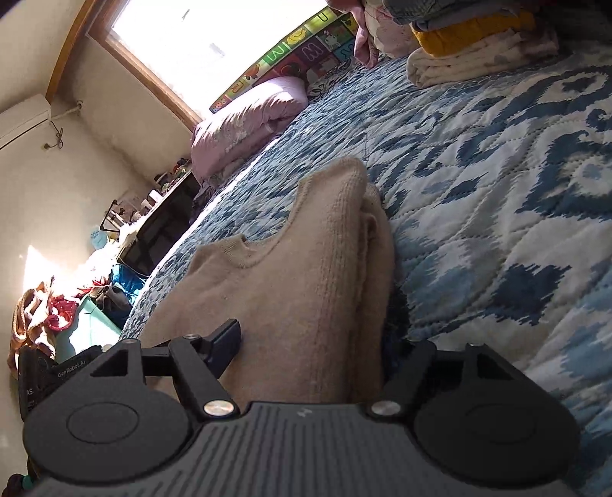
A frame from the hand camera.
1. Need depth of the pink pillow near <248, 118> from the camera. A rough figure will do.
The distance from the camera to the pink pillow near <248, 118> is 1.2 m.
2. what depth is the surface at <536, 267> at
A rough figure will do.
The distance from the camera to the surface at <536, 267> comes out to 0.1 m.
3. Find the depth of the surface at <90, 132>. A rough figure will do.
From the look of it, the surface at <90, 132> is 1.9 m from the camera.
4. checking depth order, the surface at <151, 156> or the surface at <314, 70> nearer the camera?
Of the surface at <151, 156> and the surface at <314, 70>, the lower depth value goes to the surface at <314, 70>.
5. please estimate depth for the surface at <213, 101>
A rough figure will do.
The photo places the surface at <213, 101> at a depth of 1.7 m.
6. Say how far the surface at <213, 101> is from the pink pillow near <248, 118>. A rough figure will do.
In the real scene, the surface at <213, 101> and the pink pillow near <248, 118> are separated by 0.8 m, point to point.
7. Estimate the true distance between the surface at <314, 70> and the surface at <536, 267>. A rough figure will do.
The surface at <536, 267> lies at a distance from the surface at <314, 70> of about 1.8 m.
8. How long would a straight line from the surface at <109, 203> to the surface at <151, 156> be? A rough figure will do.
The straight-line distance between the surface at <109, 203> and the surface at <151, 156> is 0.5 m.
